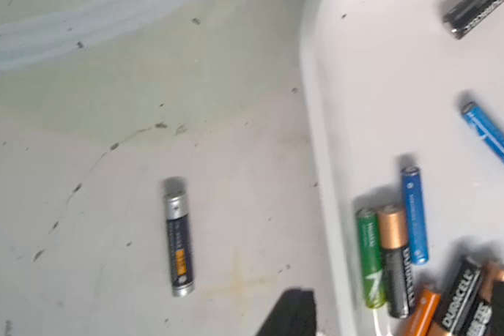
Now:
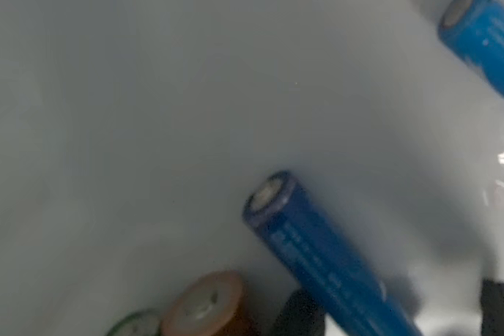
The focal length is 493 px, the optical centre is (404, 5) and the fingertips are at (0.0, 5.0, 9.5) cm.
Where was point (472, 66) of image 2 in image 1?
[470, 126]
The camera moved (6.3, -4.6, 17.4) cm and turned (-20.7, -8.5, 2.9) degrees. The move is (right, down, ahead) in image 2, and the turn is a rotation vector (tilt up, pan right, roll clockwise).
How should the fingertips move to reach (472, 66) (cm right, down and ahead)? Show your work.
Match in image 1: (470, 126)
Lens distortion: small, but non-square pixels can throw off triangulation
Depth by eye ≈ 7.7 cm
Right of the camera = (x − centre x) × depth ÷ focal length = (472 − 404) × 7.7 ÷ 493 = 1.1 cm
Down from the camera = (y − centre y) × depth ÷ focal length = (66 − 5) × 7.7 ÷ 493 = 1.0 cm
From the fingertips = (right, down, depth) − fingertips = (1.1, 1.0, 7.7) − (0.0, 5.0, 9.5) = (1.1, -4.0, -1.8) cm
Between the fingers? no
